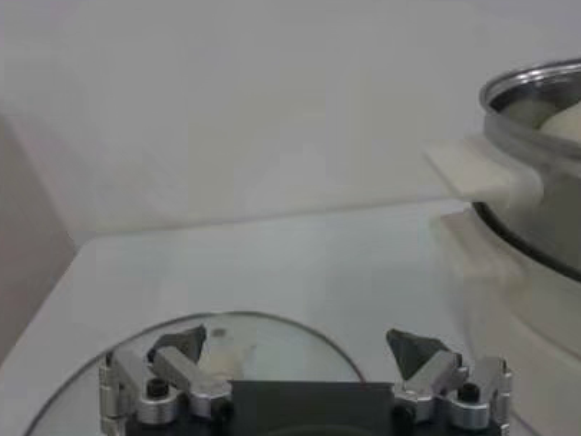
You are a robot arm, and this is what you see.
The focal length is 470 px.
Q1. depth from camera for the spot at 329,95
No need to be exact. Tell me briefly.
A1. 601 mm or so.

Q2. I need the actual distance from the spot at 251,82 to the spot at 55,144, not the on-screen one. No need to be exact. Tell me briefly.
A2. Roughly 277 mm in a straight line.

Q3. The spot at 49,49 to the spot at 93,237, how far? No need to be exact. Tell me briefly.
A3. About 262 mm.

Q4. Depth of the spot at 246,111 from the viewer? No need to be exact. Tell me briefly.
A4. About 608 mm from the camera.

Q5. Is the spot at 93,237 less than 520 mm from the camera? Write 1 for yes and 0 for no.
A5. 0

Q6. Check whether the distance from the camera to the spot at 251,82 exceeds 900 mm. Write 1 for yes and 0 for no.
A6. 0

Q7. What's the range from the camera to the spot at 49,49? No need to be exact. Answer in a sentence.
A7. The spot at 49,49 sits about 569 mm away.

